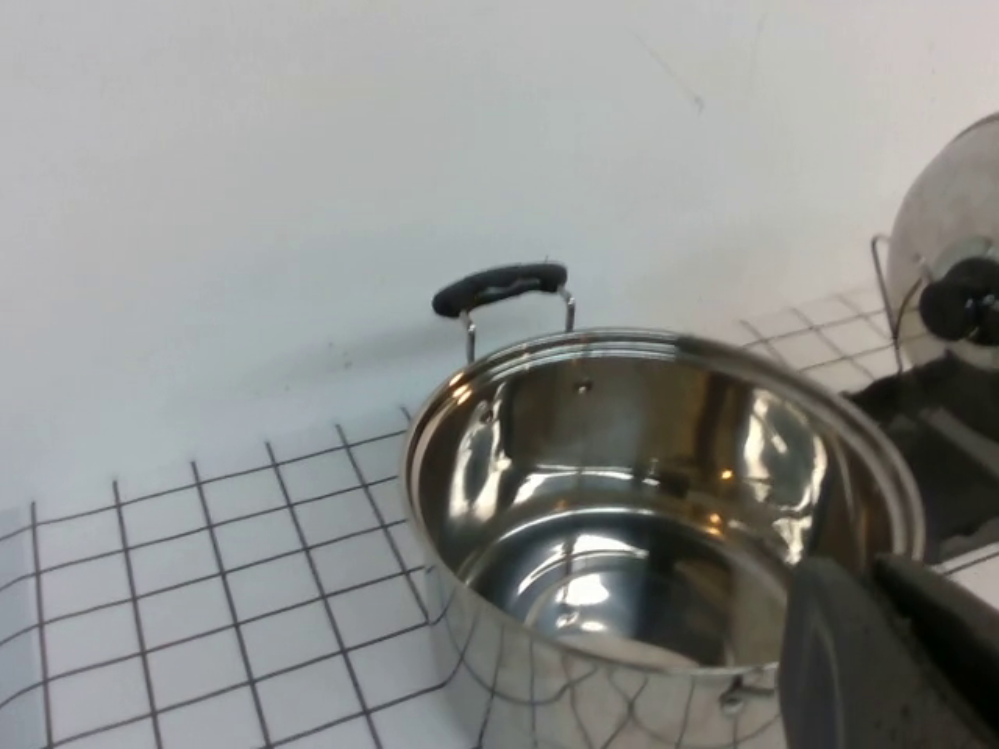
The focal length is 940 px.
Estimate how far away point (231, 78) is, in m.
0.515
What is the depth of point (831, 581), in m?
0.102
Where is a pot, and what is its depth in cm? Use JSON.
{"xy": [622, 492], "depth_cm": 57.3}
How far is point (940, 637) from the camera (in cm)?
9.2
